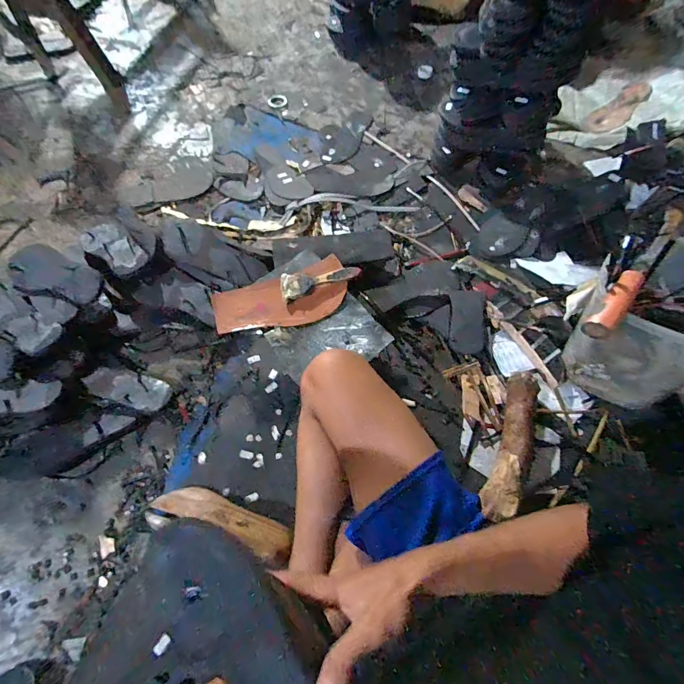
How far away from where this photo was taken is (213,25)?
1.29 m

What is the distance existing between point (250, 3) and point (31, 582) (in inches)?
69.74

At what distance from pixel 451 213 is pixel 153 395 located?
769 millimetres

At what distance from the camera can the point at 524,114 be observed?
2.840ft

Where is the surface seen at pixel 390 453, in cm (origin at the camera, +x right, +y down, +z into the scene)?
(6.3, 14.6, 49.6)

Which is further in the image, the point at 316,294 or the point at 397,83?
the point at 397,83

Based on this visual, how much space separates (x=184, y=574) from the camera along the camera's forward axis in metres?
0.57

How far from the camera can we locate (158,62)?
1.20 m

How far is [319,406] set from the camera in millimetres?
539

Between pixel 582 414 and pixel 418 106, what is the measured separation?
947 millimetres

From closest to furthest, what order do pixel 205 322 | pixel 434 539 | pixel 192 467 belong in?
pixel 434 539 → pixel 192 467 → pixel 205 322

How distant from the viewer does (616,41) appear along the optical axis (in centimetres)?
105.0

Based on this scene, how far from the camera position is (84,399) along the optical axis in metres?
0.70

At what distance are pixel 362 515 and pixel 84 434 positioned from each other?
53.9cm

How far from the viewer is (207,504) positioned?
2.000 ft

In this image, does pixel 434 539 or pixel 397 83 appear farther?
pixel 397 83

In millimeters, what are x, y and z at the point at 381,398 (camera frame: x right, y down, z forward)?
(57, 81, 543)

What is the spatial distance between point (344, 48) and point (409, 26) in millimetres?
206

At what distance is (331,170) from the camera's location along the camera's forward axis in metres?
1.00

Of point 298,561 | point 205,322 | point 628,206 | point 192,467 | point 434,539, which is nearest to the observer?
point 434,539

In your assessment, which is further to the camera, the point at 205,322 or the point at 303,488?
the point at 205,322

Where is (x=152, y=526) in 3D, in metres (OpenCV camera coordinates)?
(-0.310, 0.302, 0.618)

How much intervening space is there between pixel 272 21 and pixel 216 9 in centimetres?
21.5
